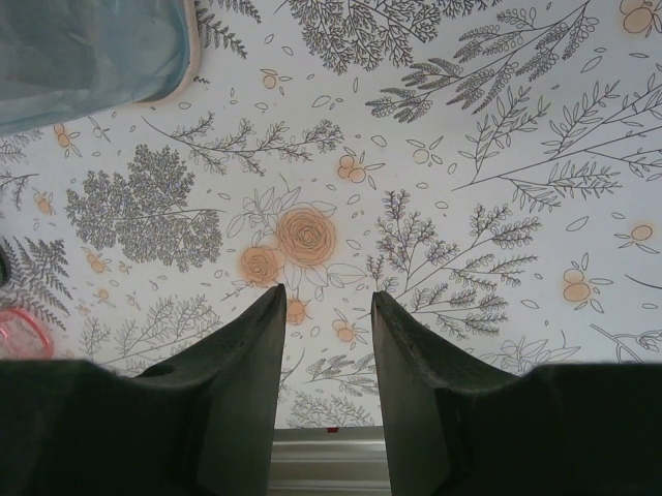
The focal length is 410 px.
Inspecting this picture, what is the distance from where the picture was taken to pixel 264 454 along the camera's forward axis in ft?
0.346

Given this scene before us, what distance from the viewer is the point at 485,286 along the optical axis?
234 millimetres

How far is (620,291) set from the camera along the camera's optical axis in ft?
0.703

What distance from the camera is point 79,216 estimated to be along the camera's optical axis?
30.3cm

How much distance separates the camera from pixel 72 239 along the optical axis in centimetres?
31.2

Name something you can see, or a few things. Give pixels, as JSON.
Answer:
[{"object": "pink glass", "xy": [19, 333]}, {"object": "blurred blue glass", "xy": [83, 52]}]

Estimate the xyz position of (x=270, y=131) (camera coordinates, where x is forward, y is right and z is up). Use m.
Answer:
(0.238, -0.037, 0.067)

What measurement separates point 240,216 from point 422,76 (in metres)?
0.138

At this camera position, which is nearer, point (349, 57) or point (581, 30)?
point (581, 30)

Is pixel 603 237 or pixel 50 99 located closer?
pixel 50 99

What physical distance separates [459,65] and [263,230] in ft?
0.485

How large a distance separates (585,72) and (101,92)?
21.6 cm

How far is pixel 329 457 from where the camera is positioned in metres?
0.318

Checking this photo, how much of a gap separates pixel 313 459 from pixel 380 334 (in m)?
0.251

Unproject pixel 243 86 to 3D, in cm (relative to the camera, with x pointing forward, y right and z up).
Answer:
(23.2, -5.1, 9.2)

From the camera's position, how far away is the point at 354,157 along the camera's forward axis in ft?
0.753

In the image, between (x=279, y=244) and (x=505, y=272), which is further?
(x=279, y=244)

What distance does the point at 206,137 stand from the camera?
0.251 metres
